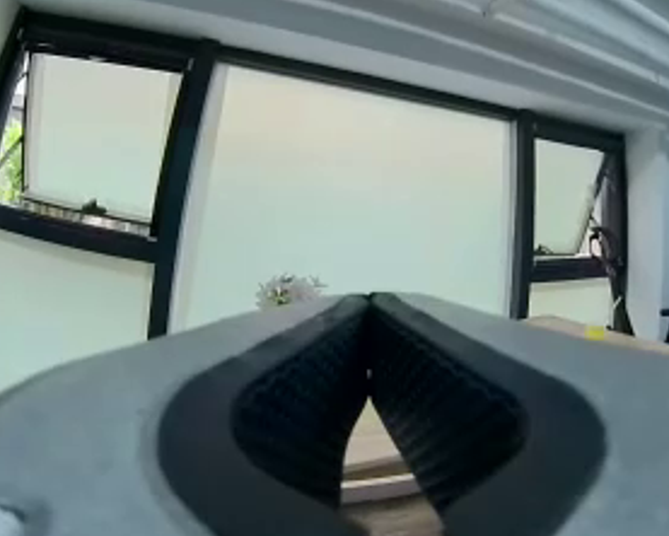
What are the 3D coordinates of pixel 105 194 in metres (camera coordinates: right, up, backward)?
(-1.064, 0.268, -1.565)

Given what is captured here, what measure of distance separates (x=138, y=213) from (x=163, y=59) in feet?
2.312

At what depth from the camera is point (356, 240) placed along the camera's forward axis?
1676 millimetres

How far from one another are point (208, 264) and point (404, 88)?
1196 mm

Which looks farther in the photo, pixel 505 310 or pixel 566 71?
pixel 505 310

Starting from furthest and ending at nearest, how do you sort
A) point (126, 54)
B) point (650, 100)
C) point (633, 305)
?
1. point (633, 305)
2. point (650, 100)
3. point (126, 54)

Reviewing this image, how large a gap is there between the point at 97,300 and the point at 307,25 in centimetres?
139.3

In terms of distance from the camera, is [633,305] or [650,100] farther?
[633,305]

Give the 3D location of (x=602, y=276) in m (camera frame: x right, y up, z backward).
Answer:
(1.652, -0.171, -2.043)

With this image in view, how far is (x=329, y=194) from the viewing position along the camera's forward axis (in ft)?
5.306

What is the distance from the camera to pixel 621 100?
1.579m

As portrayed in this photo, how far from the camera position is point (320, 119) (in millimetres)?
1553

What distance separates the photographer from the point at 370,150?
1627mm

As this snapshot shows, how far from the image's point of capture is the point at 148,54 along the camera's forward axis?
1.282 meters

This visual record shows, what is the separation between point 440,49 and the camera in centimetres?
128.5

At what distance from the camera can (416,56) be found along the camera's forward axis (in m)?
1.266

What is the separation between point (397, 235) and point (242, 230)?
0.696 meters

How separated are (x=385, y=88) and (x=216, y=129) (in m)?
0.801

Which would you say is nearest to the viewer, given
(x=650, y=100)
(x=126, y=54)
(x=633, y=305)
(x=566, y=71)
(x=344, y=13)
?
(x=344, y=13)

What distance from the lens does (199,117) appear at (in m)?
1.351

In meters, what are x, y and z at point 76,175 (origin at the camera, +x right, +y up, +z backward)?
(-1.207, 0.337, -1.512)

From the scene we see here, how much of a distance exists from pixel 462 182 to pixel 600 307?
132.2 cm
